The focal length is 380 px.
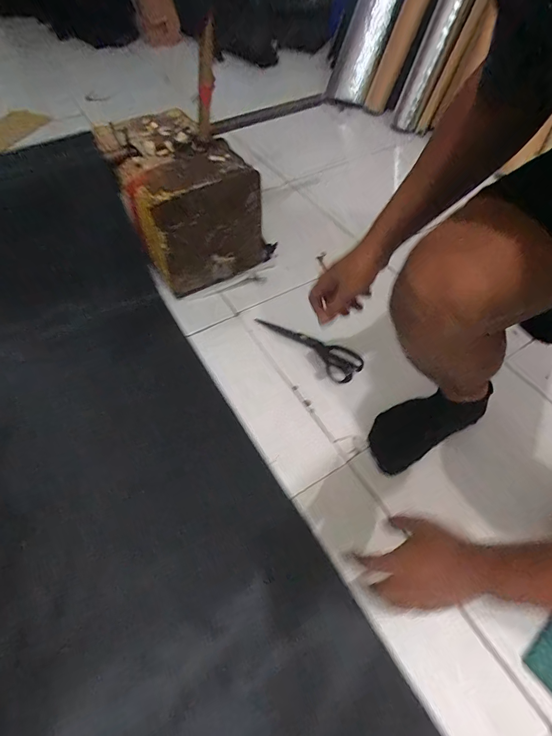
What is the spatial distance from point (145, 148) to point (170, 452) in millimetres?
603

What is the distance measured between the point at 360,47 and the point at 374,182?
0.600 m

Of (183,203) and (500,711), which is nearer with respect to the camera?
(500,711)

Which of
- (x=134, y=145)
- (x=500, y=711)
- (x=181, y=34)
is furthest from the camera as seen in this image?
(x=181, y=34)

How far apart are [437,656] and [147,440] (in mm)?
587

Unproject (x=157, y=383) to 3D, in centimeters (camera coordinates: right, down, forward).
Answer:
(-24.5, 3.3, 77.4)

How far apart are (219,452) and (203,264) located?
402 millimetres

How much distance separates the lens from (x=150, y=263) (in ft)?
2.457

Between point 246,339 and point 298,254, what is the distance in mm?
298

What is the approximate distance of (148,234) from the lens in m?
0.698

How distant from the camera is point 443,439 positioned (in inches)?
25.34

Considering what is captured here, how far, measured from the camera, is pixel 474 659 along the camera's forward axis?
0.499 meters

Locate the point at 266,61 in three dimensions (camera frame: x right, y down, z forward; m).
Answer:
(-0.044, -1.373, 1.682)

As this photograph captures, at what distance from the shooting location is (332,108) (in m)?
1.418

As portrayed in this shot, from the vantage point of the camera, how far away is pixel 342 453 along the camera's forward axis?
64.9 cm

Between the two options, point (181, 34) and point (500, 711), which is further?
point (181, 34)

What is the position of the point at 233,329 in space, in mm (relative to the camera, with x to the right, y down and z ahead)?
(-91, -82, 802)

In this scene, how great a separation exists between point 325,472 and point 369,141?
1.453 metres

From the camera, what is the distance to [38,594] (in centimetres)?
57.5

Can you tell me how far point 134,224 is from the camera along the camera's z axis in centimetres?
67.8

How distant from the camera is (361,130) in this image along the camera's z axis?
149.8cm

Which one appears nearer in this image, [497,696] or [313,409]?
[497,696]

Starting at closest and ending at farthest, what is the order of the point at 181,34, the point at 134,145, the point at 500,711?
the point at 500,711, the point at 134,145, the point at 181,34
